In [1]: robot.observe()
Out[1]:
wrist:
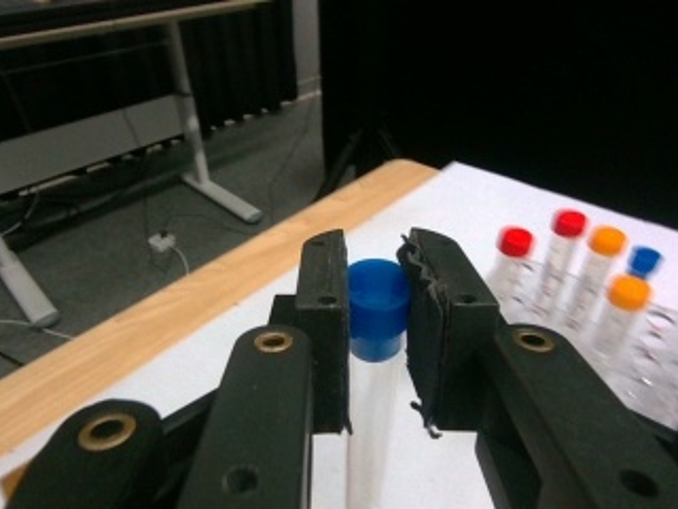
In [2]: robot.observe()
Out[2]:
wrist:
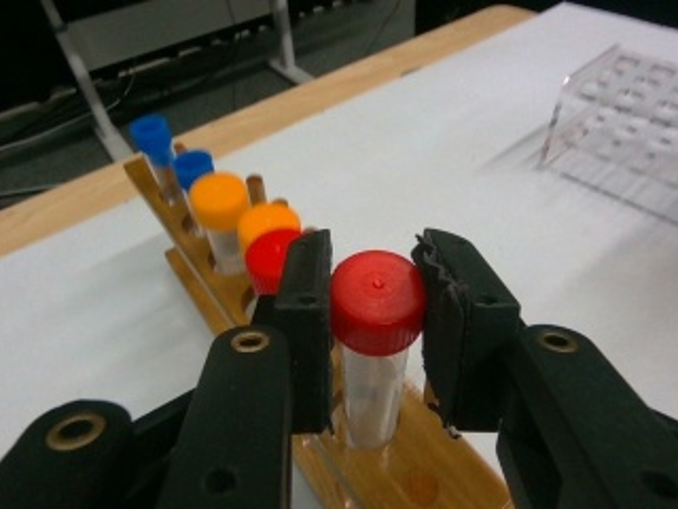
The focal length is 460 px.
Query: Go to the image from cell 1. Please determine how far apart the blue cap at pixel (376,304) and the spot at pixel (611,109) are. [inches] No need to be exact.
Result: 42 in
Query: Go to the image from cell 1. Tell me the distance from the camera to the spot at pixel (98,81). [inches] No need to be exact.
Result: 68 in
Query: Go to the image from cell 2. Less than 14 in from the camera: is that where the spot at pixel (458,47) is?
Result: No
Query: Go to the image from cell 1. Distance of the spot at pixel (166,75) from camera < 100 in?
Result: Yes
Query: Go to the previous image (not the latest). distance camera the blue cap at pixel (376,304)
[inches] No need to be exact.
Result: 4 in
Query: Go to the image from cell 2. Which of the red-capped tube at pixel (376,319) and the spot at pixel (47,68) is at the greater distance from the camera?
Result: The spot at pixel (47,68)
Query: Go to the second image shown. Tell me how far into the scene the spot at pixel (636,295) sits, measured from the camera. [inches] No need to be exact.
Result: 11 in
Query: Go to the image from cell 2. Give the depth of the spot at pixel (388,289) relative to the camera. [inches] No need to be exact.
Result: 4 in
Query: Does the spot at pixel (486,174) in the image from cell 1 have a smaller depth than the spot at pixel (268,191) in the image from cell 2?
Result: No
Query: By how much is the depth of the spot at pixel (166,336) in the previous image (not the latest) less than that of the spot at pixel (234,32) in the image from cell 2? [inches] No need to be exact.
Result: 66 in
